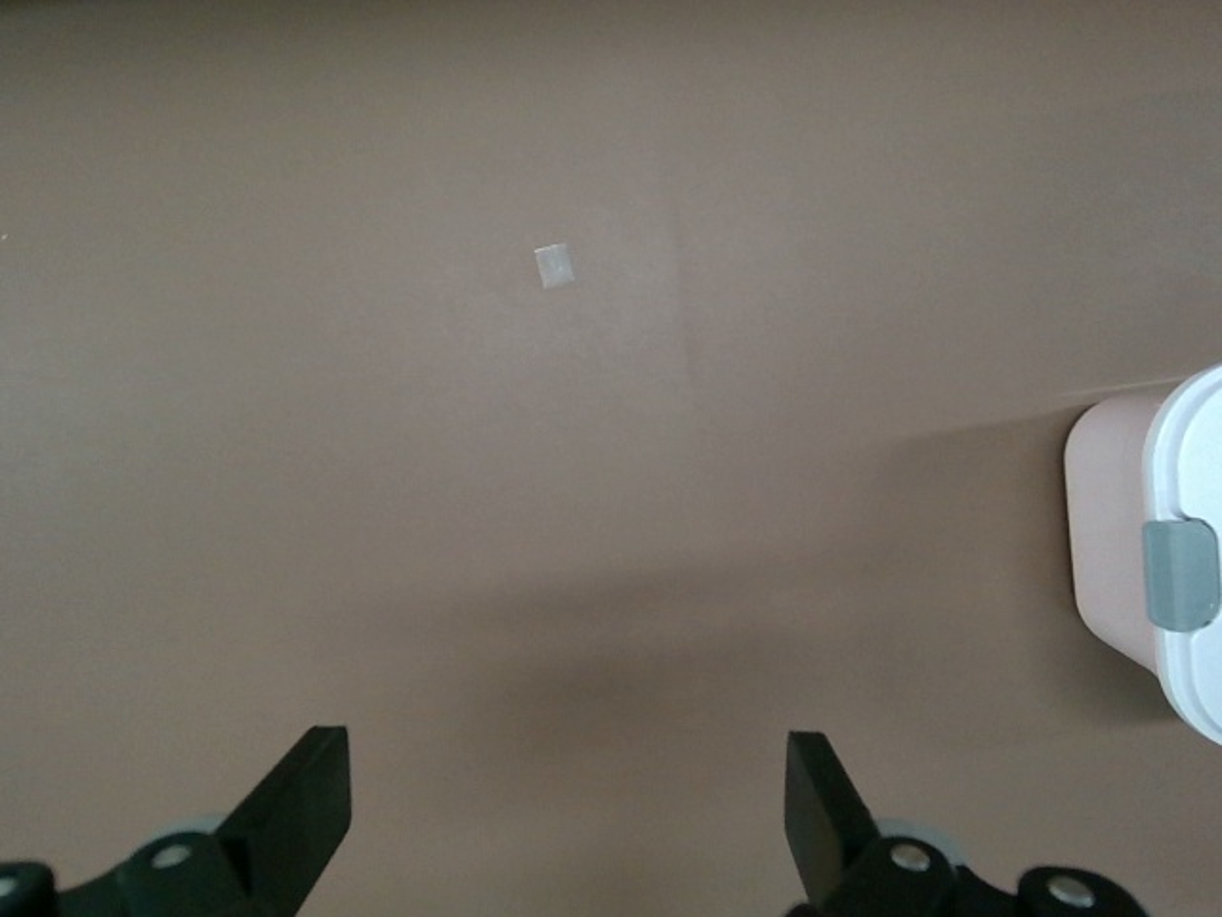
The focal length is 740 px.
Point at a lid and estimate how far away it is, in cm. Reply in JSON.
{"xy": [1186, 434], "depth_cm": 41.8}
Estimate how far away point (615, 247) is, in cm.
54.5
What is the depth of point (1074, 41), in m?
0.531
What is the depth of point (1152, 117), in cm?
53.6
